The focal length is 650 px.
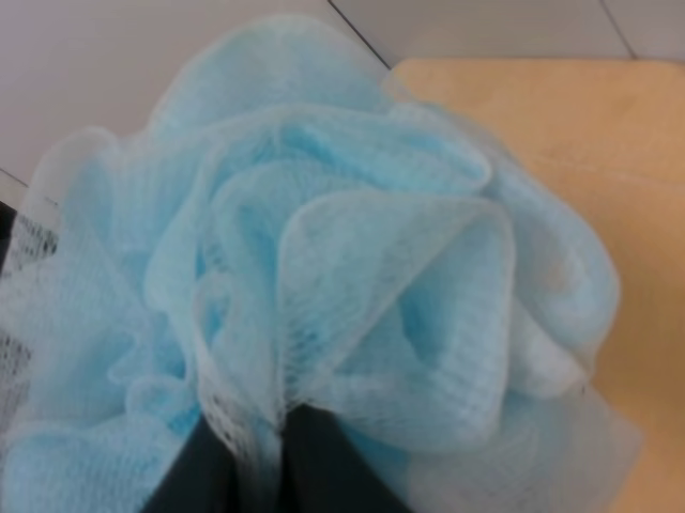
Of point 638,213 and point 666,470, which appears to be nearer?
point 666,470

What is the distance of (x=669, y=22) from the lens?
49.5 centimetres

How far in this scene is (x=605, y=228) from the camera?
19.05 inches

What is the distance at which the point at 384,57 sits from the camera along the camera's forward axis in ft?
2.674

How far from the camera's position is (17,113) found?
76.6 cm

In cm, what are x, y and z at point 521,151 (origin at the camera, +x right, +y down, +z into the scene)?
(15.4, -10.7, 58.9)

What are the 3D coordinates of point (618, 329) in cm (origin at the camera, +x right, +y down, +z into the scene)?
(17.7, 3.9, 43.5)

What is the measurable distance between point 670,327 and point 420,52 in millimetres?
475

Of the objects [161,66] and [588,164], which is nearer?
[588,164]

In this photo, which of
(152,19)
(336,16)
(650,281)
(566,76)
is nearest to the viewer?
(650,281)

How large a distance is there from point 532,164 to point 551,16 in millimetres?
128

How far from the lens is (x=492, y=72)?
0.678 m

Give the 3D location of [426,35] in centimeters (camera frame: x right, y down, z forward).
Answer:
(8.5, -25.7, 72.2)

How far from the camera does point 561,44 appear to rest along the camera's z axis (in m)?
0.595

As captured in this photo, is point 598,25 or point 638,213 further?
point 598,25

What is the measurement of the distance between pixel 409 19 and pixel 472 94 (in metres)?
0.109

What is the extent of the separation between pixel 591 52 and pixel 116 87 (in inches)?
20.07

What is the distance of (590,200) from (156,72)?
0.494 m

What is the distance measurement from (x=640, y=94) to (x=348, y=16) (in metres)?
0.376

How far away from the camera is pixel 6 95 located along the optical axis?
2.445 ft

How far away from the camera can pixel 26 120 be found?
0.778 meters

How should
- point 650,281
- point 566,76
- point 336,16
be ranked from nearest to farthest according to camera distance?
point 650,281
point 566,76
point 336,16

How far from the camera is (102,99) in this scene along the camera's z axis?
0.771 m
